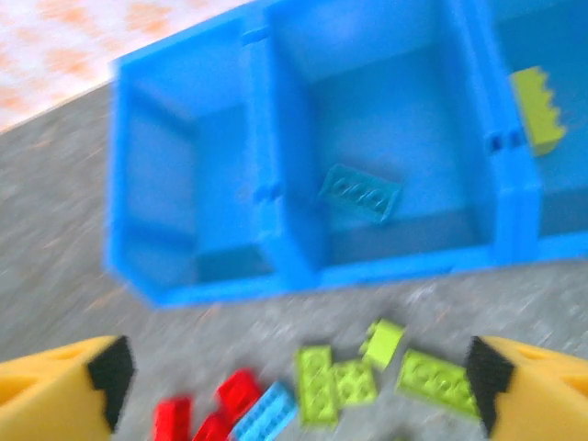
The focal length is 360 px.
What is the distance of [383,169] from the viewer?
0.341 meters

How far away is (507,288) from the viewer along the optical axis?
287 millimetres

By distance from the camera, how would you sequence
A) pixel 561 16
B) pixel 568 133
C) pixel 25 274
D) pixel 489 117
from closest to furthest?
pixel 489 117 → pixel 568 133 → pixel 561 16 → pixel 25 274

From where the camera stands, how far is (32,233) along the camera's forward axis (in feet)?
1.660

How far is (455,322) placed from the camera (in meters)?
0.296

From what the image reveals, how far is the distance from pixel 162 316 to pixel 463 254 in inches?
12.49

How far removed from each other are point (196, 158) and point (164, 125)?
0.176 ft

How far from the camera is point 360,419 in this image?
0.305 metres

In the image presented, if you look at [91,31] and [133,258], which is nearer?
[133,258]

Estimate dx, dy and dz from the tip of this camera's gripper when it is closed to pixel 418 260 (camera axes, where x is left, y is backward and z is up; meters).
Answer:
(-0.088, -0.170, 0.004)

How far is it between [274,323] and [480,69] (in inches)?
10.69

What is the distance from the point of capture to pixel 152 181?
35.2cm

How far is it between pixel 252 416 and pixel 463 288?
21.6 centimetres

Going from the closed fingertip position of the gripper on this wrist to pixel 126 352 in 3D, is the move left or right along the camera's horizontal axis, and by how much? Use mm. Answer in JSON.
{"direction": "left", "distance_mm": 45}

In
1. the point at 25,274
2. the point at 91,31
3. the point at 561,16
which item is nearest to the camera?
the point at 561,16

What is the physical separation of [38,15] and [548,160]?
1.887 ft

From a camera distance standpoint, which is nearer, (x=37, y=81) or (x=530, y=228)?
(x=530, y=228)

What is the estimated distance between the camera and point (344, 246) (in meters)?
0.338

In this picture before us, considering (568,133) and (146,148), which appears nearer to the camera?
(568,133)

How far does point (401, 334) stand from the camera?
0.923 ft

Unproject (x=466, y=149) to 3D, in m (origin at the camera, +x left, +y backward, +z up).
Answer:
(-0.133, -0.283, 0.054)

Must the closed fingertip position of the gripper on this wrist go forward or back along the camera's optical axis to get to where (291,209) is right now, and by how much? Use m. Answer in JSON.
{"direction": "forward", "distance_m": 0.170}

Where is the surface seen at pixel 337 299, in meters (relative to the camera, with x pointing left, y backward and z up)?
(-0.037, -0.334, -0.077)

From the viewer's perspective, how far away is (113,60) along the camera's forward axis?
0.510 metres

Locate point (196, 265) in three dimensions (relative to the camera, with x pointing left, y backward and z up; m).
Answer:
(0.110, -0.390, -0.053)

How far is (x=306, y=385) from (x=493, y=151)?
24.1cm

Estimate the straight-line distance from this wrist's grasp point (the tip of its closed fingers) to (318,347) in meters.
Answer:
0.251
